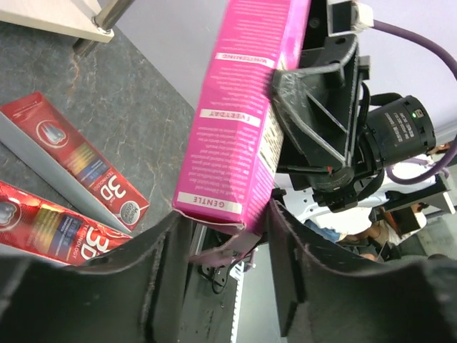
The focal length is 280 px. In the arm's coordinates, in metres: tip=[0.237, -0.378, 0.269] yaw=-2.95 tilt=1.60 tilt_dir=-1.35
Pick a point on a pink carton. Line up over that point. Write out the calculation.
Pink carton: at (235, 141)
Where the gripper would land: (229, 207)
Gap right in the image ≈ -0.032 m (measured in the arm's xy plane; from this camera angle, the point appears right of the landing spot)
Gap up in the image ≈ 0.001 m
Image right, in the arm's axes = (cos(yaw), sin(yaw)) = (cos(-2.95), sin(-2.95)) = (-0.982, -0.190)
Image up, in the arm's axes = (-sin(yaw), cos(yaw)) = (0.190, -0.982)
Move = gap right × image right + gap up × image up = -0.032 × (-0.982, -0.190) + 0.001 × (0.190, -0.982) = (0.032, 0.005) m
Goal = tip + move = (0.237, -0.378) + (0.032, 0.005) = (0.269, -0.373) m
Length of the move = √(0.032² + 0.005²) = 0.032 m
Lined up before the move (within 0.02 m)? 0.032 ≥ 0.02, so no
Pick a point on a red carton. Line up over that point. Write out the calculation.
Red carton: at (36, 131)
Where the gripper would land: (229, 207)
Gap right in the image ≈ -0.088 m
Gap up in the image ≈ 0.151 m
Image right, in the arm's axes = (cos(yaw), sin(yaw)) = (cos(-2.95), sin(-2.95)) = (-0.982, -0.190)
Image up, in the arm's axes = (-sin(yaw), cos(yaw)) = (0.190, -0.982)
Move = gap right × image right + gap up × image up = -0.088 × (-0.982, -0.190) + 0.151 × (0.190, -0.982) = (0.115, -0.132) m
Goal = tip + move = (0.237, -0.378) + (0.115, -0.132) = (0.352, -0.510) m
Length of the move = √(0.115² + (-0.132)²) = 0.175 m
Lined up before the move (within 0.02 m)? 0.175 ≥ 0.02, so no
